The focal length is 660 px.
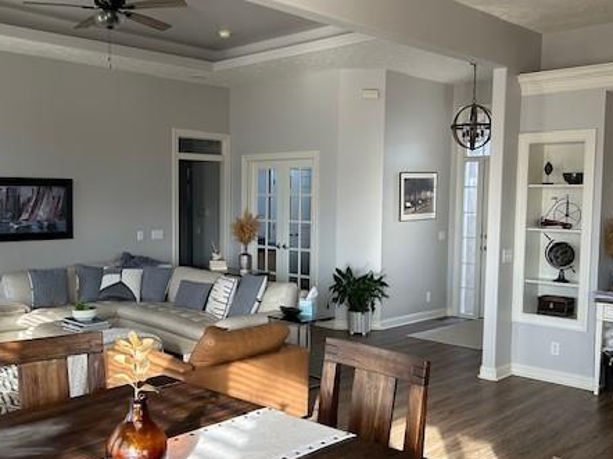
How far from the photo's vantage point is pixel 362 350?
7.67ft

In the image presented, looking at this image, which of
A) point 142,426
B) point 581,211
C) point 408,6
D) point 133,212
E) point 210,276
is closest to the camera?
point 142,426

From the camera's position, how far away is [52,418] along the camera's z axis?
6.87ft

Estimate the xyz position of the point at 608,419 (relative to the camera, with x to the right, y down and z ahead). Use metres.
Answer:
(2.18, 1.38, 4.89)

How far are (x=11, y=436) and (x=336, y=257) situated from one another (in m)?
6.30

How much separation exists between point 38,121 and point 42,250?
1435mm

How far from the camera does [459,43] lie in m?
5.16

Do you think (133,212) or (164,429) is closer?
(164,429)

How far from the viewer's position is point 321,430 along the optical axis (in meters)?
2.09

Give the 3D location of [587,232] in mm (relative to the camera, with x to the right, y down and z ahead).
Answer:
(2364, 25, 5710)

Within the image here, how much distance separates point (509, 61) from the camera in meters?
5.79

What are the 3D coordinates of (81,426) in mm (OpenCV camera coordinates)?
(-704, 615, 2029)

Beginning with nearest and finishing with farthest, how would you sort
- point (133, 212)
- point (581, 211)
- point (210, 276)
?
point (581, 211) → point (210, 276) → point (133, 212)

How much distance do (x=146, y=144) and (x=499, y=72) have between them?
14.6ft

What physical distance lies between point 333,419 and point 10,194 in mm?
5806

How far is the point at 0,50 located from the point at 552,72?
17.9 ft

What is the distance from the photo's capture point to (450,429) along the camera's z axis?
4576 millimetres

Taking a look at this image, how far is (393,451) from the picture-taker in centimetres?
193

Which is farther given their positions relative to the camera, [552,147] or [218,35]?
[218,35]

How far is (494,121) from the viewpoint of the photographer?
5.90 m

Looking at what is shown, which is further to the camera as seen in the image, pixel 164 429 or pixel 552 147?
pixel 552 147

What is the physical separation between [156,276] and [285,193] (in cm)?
219

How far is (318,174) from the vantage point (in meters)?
8.17
